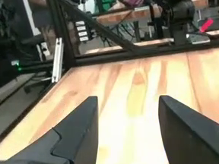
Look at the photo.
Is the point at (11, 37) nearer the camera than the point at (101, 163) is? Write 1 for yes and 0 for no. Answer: 0
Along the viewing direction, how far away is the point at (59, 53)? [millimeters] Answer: Depth: 781mm.
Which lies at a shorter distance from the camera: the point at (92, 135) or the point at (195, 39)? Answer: It looks like the point at (92, 135) is nearer.
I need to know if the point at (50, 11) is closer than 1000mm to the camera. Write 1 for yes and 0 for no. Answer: 1
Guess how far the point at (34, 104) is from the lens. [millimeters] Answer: Roughly 619mm from the viewpoint.
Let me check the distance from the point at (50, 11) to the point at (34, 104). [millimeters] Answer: Somewhere around 307mm.
